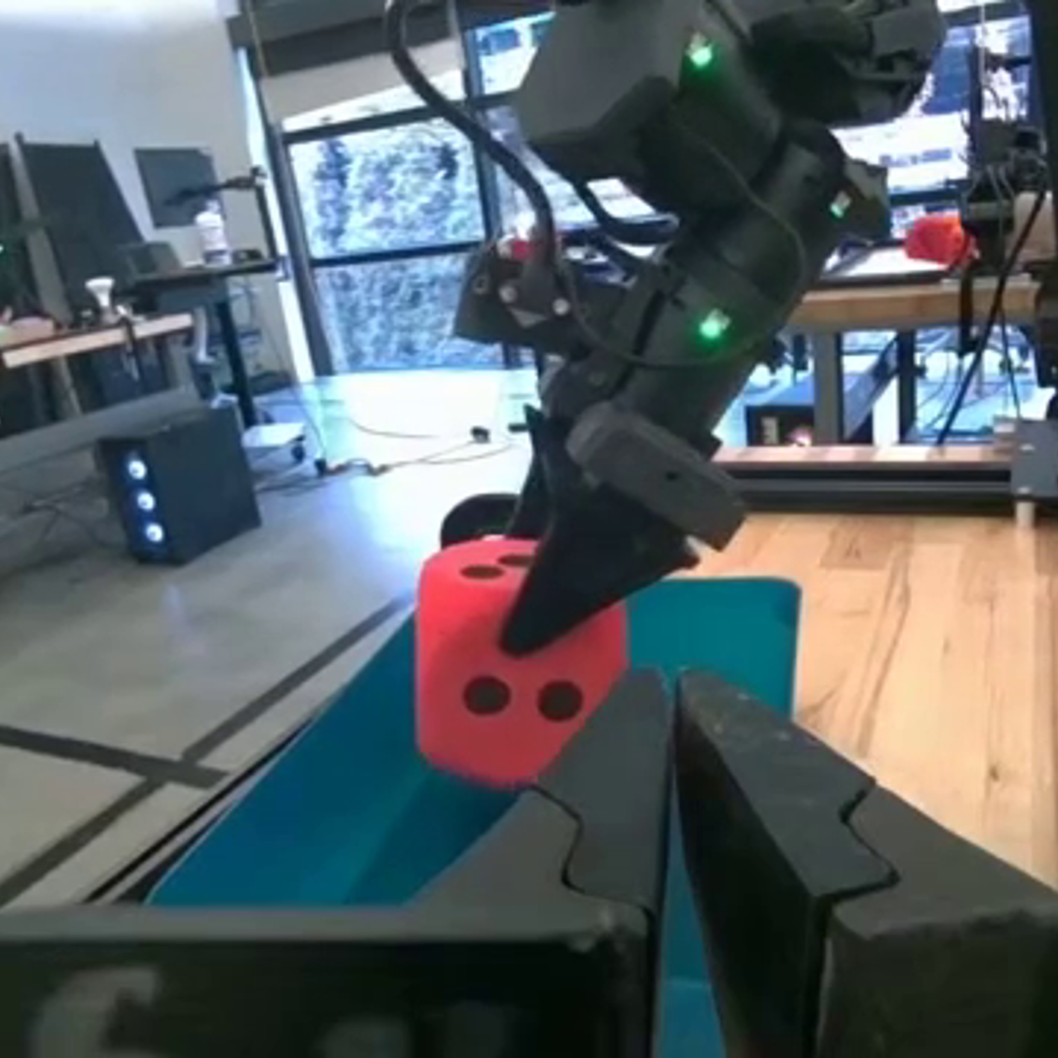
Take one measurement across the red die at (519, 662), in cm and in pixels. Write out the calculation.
Actual size ≈ 7.7 cm
Opposite edges: (419, 659), (628, 667)
Size in the image = sqrt((628 - 419)^2 + (667 - 659)^2) = 209 px
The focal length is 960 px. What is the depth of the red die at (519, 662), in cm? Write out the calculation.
Depth = focal length * actual size / size in the image = 960 * 7.7 / 209 = 35.4 cm
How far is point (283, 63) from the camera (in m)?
4.982
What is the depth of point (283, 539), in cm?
362.9
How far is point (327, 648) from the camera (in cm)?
266.4
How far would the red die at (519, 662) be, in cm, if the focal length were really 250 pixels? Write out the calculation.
Depth = focal length * actual size / size in the image = 250 * 7.7 / 209 = 9.2 cm
